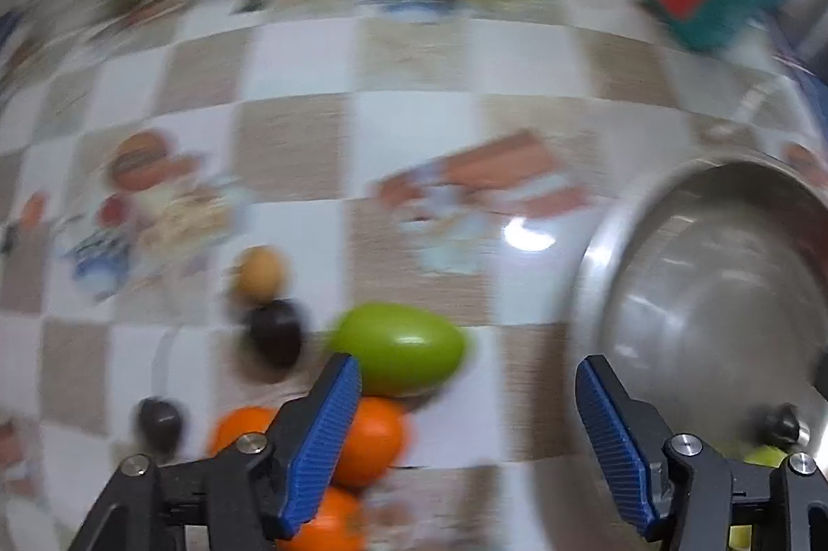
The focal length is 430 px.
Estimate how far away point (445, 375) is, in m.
0.16
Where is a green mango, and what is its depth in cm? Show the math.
Location: (408, 349)
Edge pixels: (329, 345), (463, 354)
Span in the image = sqrt((463 - 329)^2 + (354 - 345)^2) = 134 px
True span ≈ 5.0 cm
Depth = focal length * true span / span in the image = 430 * 5.0 / 134 = 16.0 cm
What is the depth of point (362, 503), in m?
0.16
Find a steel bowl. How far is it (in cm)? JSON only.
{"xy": [716, 284], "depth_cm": 20.5}
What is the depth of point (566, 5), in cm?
25.5
